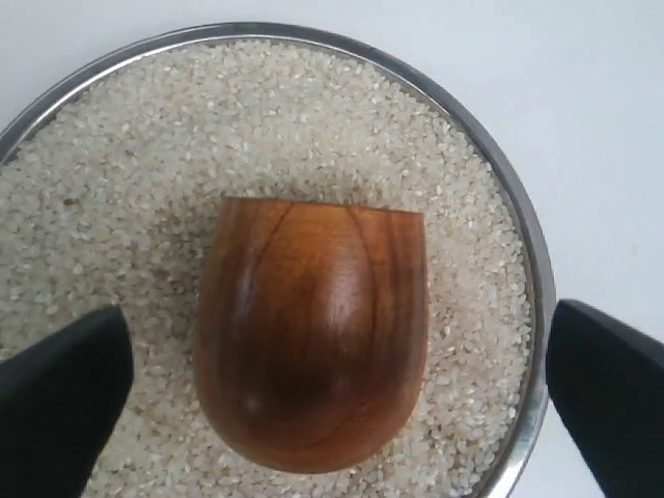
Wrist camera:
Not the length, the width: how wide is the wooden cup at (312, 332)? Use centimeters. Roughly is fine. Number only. 7
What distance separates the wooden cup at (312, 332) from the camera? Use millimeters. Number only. 130
